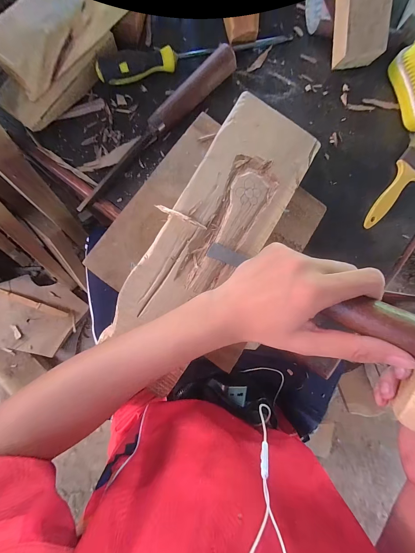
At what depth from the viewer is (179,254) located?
0.935 feet

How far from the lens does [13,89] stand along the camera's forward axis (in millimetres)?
284

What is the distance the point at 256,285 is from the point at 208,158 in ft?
0.594

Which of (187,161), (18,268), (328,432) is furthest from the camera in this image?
(328,432)

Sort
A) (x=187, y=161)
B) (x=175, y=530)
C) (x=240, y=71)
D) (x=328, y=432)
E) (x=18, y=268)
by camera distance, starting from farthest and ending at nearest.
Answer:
1. (x=328, y=432)
2. (x=18, y=268)
3. (x=240, y=71)
4. (x=187, y=161)
5. (x=175, y=530)

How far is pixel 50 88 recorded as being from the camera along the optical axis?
0.291m

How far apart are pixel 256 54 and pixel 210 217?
0.276m

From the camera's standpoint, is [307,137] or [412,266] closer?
[307,137]

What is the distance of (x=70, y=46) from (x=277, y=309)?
0.380 meters

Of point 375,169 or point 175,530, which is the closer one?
point 175,530

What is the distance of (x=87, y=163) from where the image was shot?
322mm

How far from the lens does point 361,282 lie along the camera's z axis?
16.9 centimetres

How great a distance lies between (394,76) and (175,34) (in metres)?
0.336

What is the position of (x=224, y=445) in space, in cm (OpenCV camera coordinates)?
(2.1, 20.8, 29.4)

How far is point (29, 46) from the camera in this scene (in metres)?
0.253

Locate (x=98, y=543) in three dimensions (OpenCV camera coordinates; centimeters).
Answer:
(-7.8, 19.2, 17.2)

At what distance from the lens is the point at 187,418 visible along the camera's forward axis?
31.5 cm

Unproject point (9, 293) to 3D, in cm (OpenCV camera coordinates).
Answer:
(-73.5, 6.5, 88.7)

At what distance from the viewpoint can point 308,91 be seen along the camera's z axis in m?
0.361

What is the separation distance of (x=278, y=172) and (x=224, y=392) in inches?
13.27

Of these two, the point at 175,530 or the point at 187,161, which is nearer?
the point at 175,530

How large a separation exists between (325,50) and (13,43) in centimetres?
41.1

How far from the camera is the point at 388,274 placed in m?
0.367
